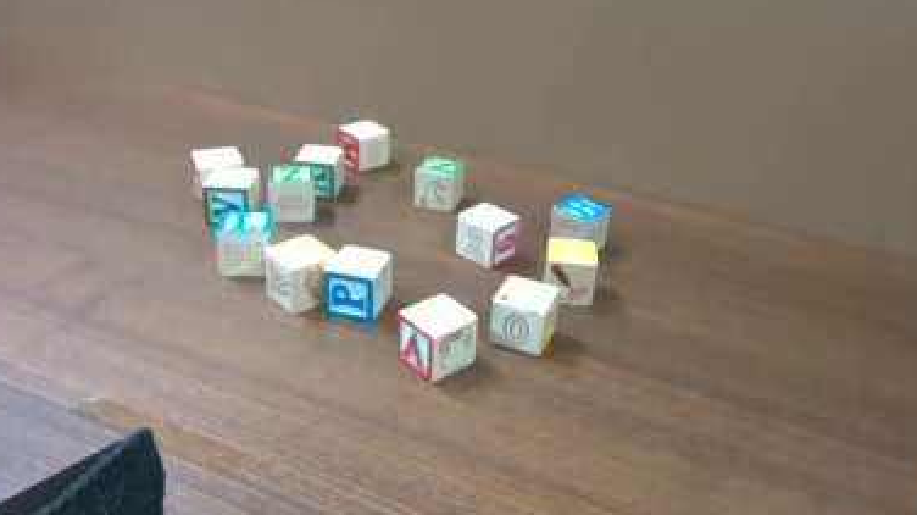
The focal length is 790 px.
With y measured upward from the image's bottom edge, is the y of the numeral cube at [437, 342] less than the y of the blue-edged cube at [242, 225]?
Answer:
Yes.
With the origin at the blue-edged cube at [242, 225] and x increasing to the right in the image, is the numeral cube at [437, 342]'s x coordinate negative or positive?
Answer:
Positive.
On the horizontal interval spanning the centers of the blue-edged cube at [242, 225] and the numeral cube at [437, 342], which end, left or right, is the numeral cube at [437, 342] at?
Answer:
Right.
